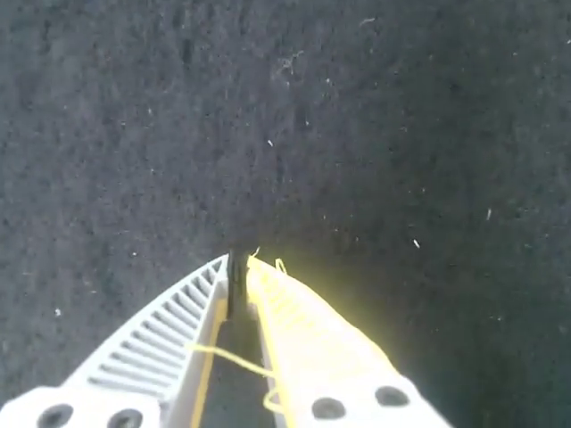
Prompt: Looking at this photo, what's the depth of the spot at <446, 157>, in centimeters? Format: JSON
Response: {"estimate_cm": 14.3}

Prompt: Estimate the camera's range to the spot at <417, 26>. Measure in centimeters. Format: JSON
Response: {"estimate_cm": 14.6}

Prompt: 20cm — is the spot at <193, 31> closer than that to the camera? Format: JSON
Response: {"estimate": true}

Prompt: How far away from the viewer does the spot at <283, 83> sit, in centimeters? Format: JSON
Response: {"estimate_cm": 14.3}

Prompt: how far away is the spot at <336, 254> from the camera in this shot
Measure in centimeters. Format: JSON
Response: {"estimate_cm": 13.9}

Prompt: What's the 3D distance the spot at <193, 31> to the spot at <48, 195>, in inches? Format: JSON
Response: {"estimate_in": 3.0}

